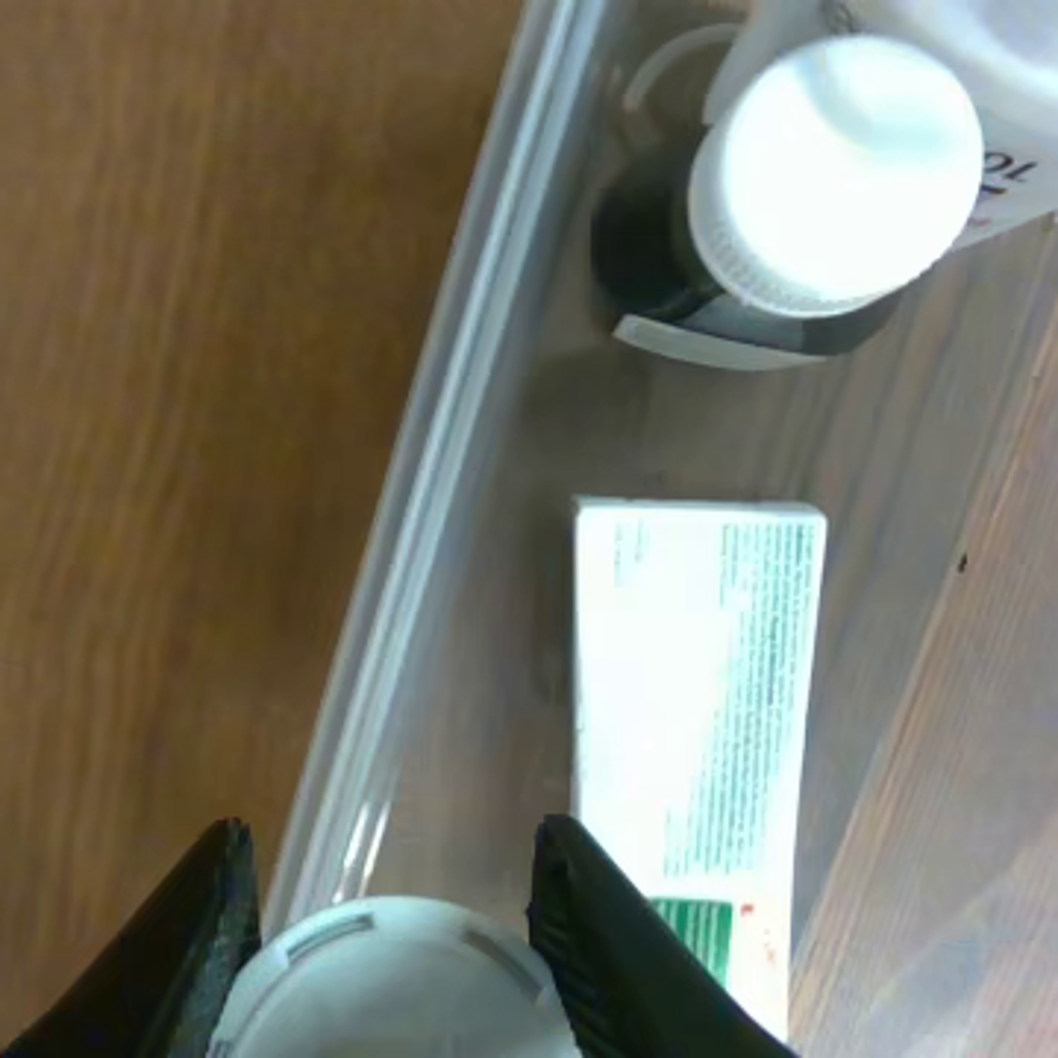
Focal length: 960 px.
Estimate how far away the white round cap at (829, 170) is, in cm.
11.1
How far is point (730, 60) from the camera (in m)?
0.178
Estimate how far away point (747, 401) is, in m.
0.223
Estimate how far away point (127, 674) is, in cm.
25.7
